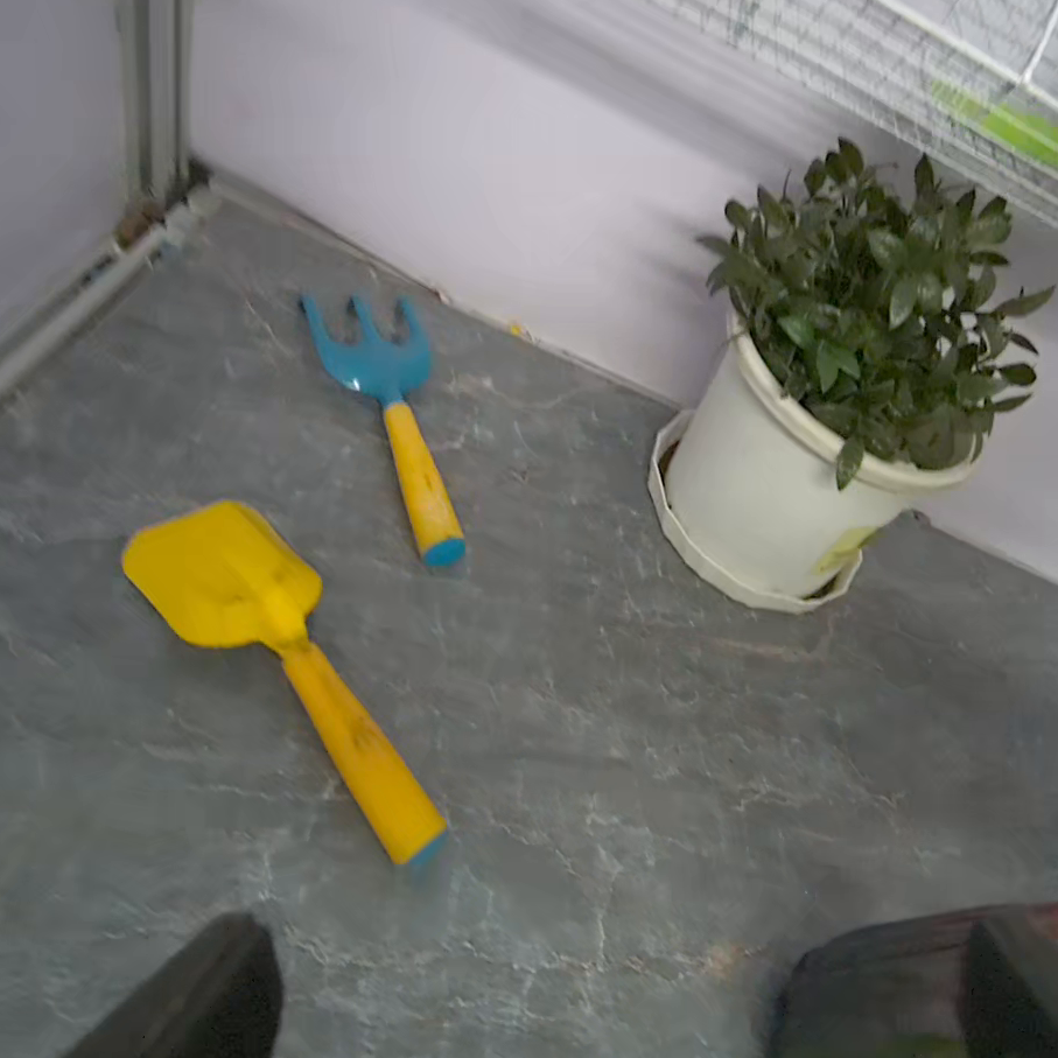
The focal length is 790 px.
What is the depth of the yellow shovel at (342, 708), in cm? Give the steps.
Real span ≈ 18.9 cm
Edges: (170, 521), (446, 821)
Span in the image = √((446 - 170)² + (821 - 521)²) = 408 px
Depth = focal length · real span / span in the image = 790 · 18.9 / 408 = 36.6 cm
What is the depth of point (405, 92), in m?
0.52
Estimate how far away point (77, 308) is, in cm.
45.0
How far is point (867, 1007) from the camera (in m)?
0.30
